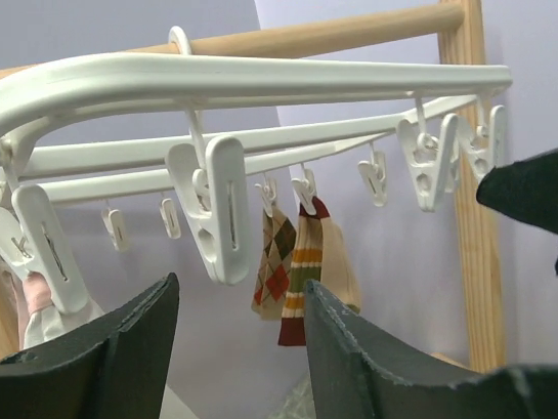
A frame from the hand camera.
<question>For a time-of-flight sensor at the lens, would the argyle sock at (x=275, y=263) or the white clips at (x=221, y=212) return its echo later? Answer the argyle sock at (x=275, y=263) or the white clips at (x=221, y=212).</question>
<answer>the argyle sock</answer>
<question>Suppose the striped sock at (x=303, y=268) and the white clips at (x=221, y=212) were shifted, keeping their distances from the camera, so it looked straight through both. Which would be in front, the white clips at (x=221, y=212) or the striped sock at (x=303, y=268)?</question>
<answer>the white clips</answer>
